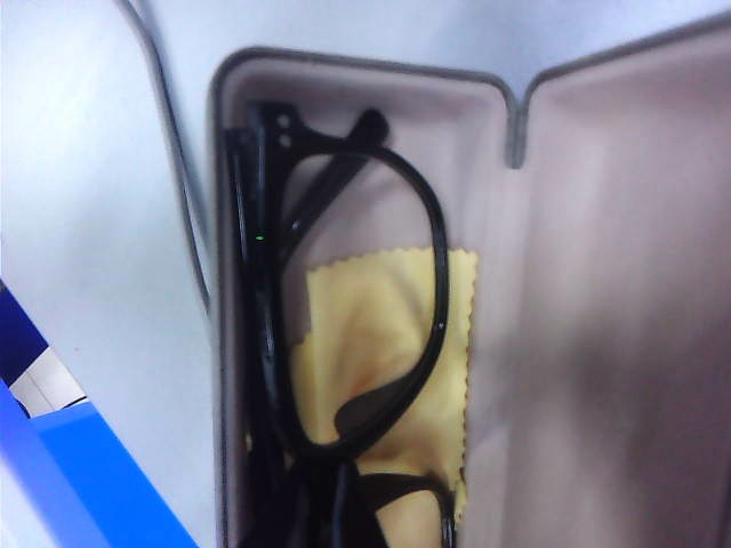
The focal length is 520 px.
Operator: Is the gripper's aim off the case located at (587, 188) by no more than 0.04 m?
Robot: No.
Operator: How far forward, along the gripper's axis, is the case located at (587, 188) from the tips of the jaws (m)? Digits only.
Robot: 0.041
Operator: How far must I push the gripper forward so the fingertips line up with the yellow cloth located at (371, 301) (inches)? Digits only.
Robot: 1.3
